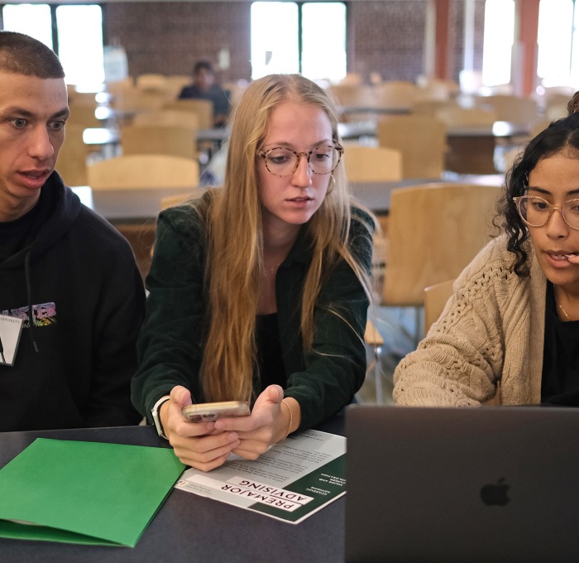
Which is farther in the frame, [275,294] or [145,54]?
[145,54]

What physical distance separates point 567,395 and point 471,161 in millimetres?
5302

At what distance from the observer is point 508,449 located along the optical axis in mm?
795

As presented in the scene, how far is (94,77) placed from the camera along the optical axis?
14.7 meters

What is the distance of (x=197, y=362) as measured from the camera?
5.33 ft

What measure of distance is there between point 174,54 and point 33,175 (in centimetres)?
1367

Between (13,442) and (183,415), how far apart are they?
11.5 inches

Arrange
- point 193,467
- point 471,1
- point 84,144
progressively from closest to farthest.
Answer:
point 193,467, point 84,144, point 471,1

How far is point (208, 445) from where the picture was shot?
1.17 metres

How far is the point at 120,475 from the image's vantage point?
1144 millimetres

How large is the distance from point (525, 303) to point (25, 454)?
0.92 meters

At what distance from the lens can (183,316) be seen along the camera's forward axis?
1.60 m

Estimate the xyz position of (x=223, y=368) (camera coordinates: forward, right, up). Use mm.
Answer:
(1631, -136, -179)

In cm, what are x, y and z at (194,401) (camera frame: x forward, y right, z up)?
(157, -19, -24)

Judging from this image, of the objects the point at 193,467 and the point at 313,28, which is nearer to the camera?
the point at 193,467

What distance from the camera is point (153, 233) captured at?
118 inches

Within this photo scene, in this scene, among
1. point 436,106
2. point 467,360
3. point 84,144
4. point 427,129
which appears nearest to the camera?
point 467,360

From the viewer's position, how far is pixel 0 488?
110 centimetres

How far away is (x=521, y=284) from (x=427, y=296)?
0.97 feet

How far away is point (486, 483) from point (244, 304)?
0.90m

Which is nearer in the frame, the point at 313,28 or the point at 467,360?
the point at 467,360

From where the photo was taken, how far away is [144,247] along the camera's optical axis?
2.95m

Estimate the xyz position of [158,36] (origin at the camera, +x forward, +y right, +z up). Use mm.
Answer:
(14375, -2387, 4451)
